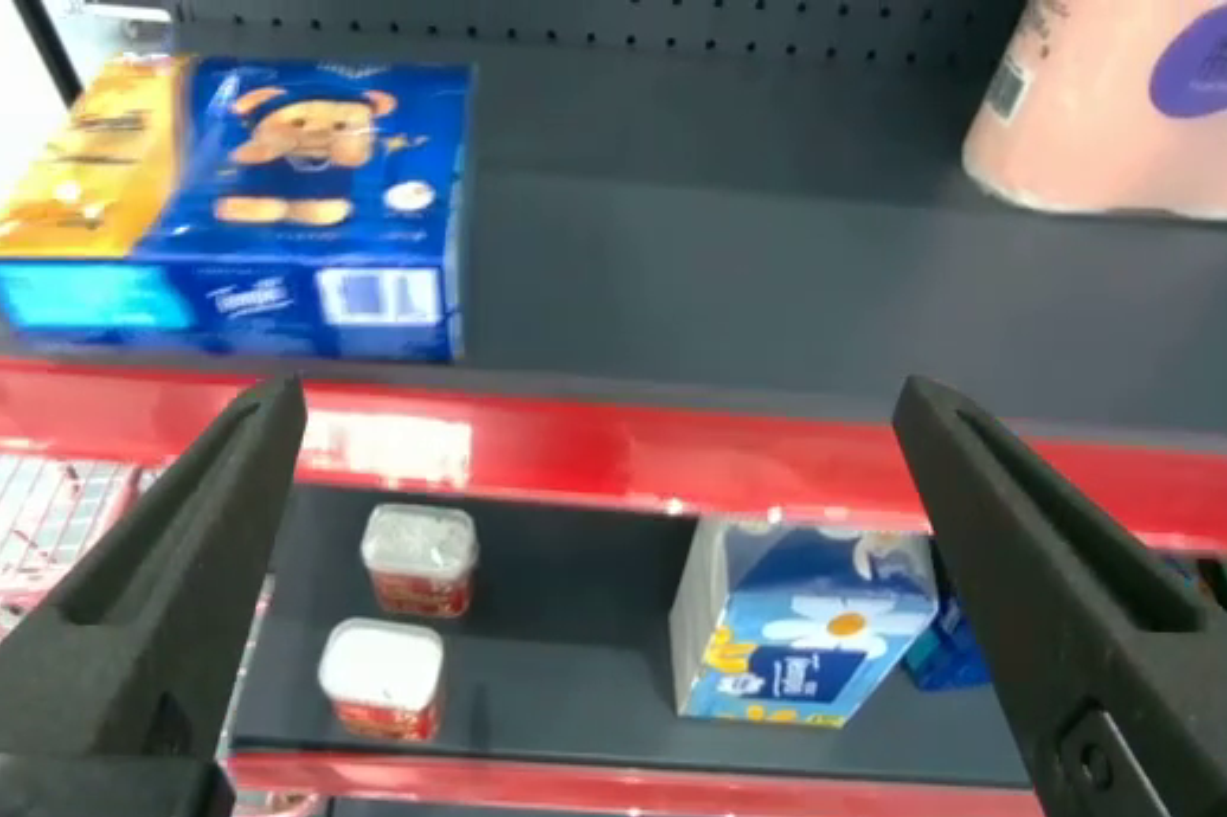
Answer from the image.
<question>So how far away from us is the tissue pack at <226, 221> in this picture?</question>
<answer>I'd estimate 25.5 centimetres.</answer>
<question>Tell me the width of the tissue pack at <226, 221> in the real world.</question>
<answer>roughly 15.2 centimetres</answer>
